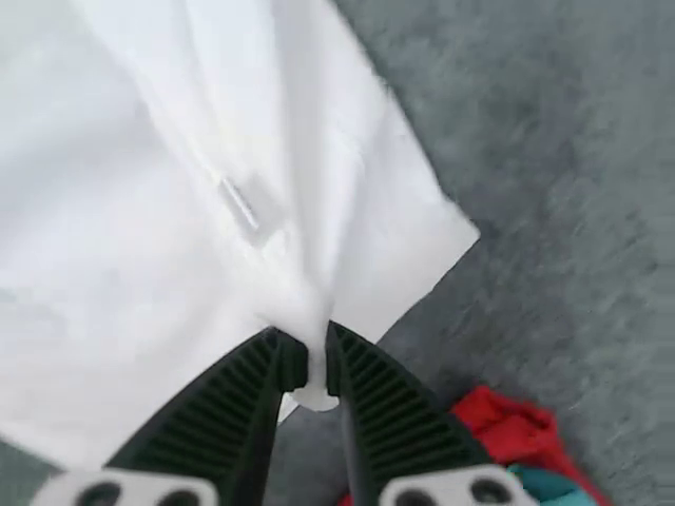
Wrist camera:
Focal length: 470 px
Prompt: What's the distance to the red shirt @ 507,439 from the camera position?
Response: 19.5 centimeters

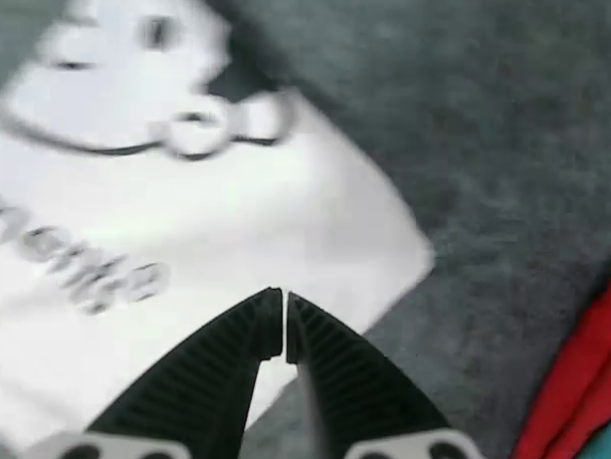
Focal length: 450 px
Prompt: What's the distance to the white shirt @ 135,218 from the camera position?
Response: 17.5 centimeters

